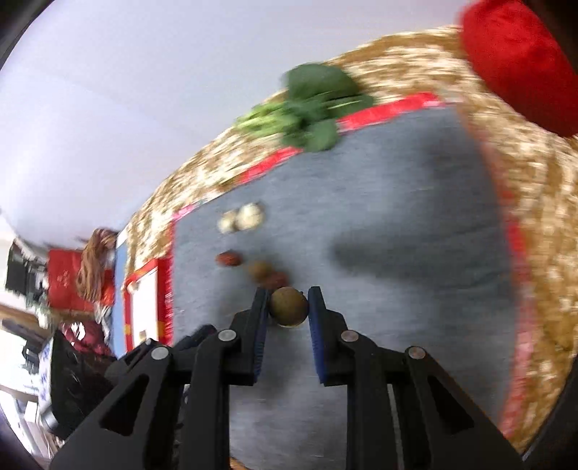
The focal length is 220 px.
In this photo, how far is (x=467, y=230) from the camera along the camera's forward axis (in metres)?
0.116

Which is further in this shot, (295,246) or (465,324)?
(295,246)

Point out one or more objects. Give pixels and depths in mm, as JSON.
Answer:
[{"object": "brown fruit", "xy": [289, 306], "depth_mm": 105}]

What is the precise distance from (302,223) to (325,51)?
23.2 centimetres

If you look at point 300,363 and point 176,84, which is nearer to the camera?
point 300,363

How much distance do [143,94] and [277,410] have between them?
17.34 inches

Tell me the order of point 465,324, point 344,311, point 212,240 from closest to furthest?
point 465,324, point 344,311, point 212,240

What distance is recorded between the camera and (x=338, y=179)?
7.30 inches

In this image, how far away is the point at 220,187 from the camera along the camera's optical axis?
0.281 meters

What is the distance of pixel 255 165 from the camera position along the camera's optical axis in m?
0.250

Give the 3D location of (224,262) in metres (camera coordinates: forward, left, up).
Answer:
(0.245, 0.070, -0.022)

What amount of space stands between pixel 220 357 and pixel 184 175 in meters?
0.389

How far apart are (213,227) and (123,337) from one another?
1.959 ft

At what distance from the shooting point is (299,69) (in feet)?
0.530

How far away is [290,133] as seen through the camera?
0.199 metres

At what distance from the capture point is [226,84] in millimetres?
254

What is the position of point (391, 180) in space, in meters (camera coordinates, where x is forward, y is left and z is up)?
(0.157, -0.080, 0.047)

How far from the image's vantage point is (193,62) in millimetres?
208
